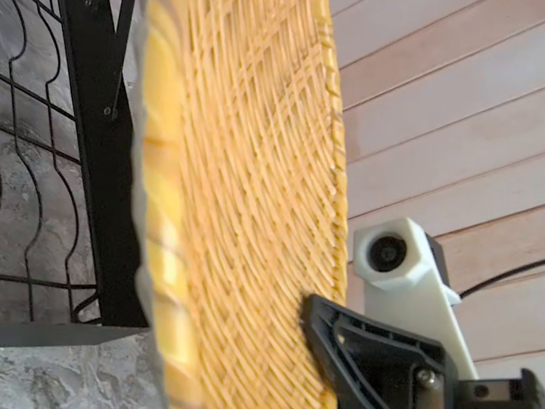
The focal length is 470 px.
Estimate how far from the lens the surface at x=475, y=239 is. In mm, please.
about 653 mm
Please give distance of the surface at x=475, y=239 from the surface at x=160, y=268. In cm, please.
about 62.4 cm
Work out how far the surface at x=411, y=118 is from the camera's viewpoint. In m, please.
about 0.687 m
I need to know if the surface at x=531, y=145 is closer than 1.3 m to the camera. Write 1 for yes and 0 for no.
1
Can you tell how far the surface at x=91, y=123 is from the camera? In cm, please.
about 33.1 cm
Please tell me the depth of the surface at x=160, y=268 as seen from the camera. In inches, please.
about 3.1 in
